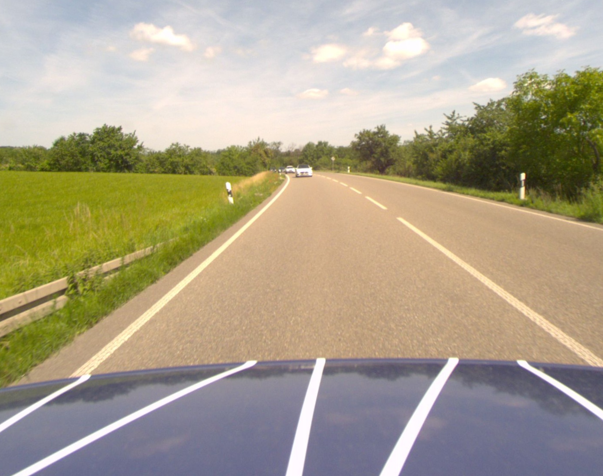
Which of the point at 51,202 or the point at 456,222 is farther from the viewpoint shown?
the point at 51,202

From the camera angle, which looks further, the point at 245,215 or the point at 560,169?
the point at 560,169

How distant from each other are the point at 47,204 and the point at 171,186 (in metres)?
15.2

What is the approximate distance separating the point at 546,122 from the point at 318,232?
12.1 metres

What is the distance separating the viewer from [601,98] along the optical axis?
12.5 m

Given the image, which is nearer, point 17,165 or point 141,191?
point 141,191

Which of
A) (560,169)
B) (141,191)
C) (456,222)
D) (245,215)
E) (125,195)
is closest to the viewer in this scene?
(456,222)

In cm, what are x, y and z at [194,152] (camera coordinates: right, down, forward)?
(-2146, -1739, 7882)

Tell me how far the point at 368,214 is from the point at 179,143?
2887 inches

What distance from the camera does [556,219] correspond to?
9.88m

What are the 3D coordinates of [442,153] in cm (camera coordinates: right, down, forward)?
(1077, -639, 2855)

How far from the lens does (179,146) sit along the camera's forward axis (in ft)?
254

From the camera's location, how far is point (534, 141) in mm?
15527

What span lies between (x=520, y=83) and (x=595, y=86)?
2949 millimetres

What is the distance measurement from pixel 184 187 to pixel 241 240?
3037 centimetres

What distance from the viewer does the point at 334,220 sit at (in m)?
10.8

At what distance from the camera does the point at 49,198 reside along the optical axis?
2638cm

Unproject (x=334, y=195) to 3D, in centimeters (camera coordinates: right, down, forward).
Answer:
(156, -203, 1823)

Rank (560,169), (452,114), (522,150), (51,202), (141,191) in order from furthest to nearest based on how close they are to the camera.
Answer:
(452,114)
(141,191)
(51,202)
(522,150)
(560,169)

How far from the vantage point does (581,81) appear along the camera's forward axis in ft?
46.5

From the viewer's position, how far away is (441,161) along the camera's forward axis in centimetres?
2798

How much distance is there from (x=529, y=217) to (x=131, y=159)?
73.7 m

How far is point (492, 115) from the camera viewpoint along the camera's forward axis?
33.3 m
